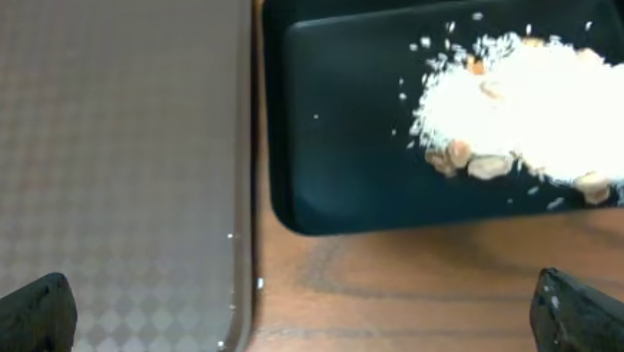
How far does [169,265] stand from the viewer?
313 millimetres

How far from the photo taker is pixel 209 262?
0.312 metres

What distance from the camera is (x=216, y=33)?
362 millimetres

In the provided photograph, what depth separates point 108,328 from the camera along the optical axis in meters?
0.305

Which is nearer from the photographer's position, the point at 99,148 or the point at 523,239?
the point at 523,239

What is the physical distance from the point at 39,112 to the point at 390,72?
275 mm

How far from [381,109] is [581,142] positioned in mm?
132

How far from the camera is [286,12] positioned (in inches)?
13.51

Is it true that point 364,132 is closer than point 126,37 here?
Yes

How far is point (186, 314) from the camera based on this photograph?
0.997 feet

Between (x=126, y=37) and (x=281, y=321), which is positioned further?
(x=126, y=37)

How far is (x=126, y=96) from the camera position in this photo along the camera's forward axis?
0.353m

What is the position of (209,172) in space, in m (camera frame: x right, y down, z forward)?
(-0.073, -0.003, 0.330)

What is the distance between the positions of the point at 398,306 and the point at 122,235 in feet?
0.629

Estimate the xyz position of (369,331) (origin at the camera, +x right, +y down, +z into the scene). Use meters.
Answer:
(0.035, 0.095, 0.294)

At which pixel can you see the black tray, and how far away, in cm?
(327,173), 32.2 cm

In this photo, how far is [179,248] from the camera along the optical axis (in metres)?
0.316

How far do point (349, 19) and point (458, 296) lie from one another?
213 millimetres
